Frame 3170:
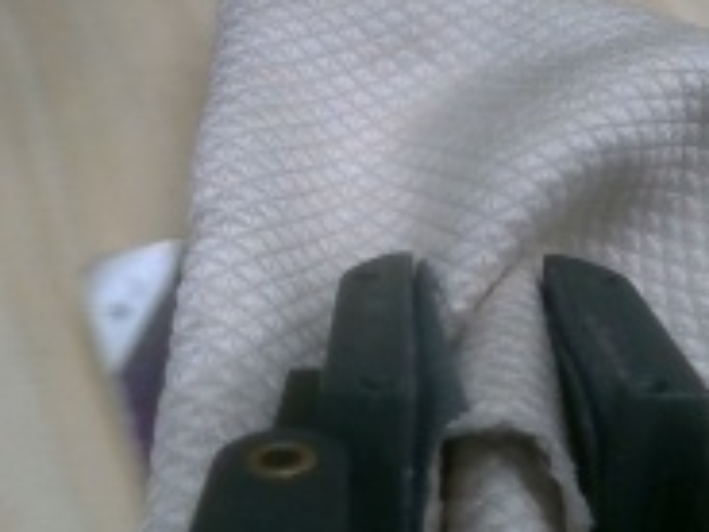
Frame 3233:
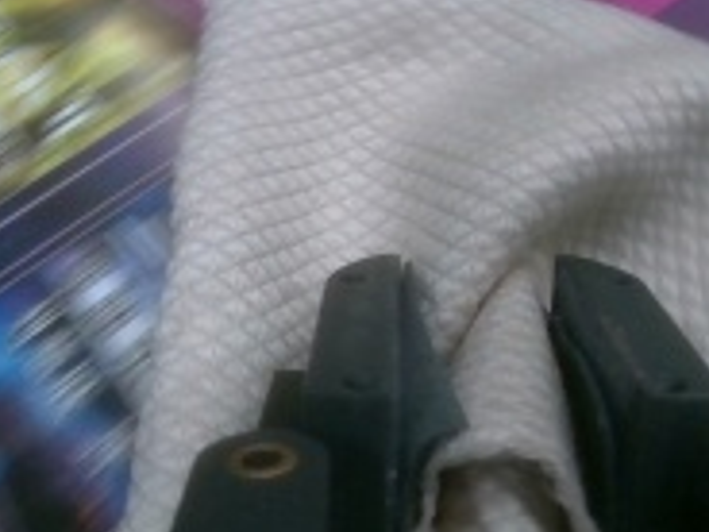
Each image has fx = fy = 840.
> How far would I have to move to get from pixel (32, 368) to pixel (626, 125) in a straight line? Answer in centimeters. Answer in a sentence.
I'd say 8.1cm.
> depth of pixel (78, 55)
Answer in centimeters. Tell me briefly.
13.1cm or so.
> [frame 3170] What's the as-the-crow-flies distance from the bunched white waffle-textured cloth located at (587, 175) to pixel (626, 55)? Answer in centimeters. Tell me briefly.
roughly 1.6cm
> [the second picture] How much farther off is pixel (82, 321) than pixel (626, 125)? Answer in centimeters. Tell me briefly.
2.2cm.
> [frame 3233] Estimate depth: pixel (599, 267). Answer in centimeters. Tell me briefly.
About 9.1cm.
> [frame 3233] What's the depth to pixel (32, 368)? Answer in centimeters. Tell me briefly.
11.2cm or so.
